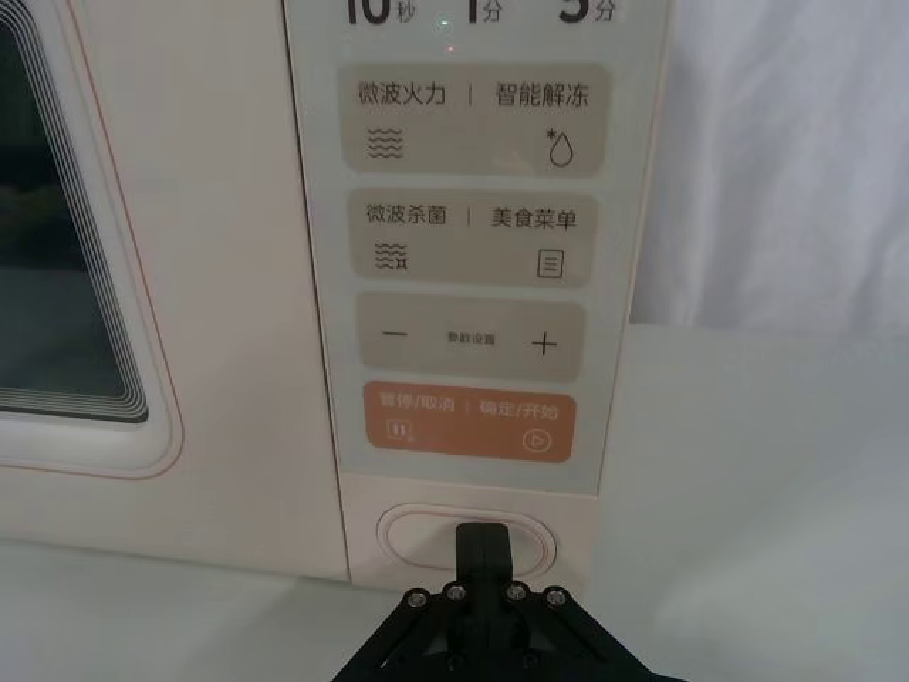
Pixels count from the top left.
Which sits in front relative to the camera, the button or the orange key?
orange key

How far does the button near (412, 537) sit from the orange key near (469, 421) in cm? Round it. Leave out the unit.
5

